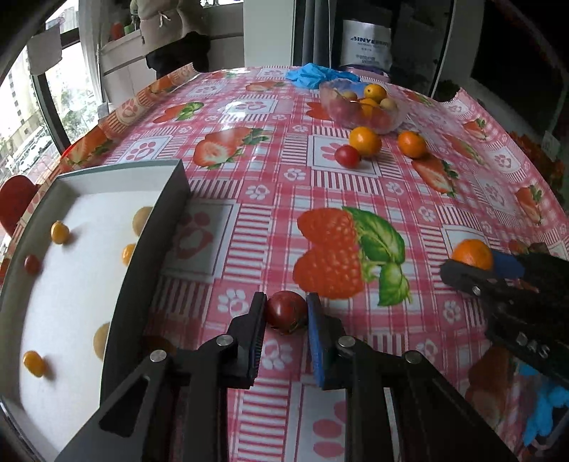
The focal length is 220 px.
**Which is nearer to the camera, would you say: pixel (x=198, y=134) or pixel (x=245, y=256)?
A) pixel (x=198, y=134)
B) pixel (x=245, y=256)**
B) pixel (x=245, y=256)

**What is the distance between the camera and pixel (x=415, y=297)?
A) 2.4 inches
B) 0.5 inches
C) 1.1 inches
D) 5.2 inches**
D) 5.2 inches

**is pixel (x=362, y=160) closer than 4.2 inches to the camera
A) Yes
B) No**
B) No

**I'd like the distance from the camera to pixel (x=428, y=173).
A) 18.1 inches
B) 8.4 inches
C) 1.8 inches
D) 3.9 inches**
B) 8.4 inches

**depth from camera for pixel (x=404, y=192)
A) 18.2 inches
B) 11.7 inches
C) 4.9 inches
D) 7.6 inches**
D) 7.6 inches

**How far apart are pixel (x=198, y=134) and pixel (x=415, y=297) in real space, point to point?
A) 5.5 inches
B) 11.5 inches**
B) 11.5 inches

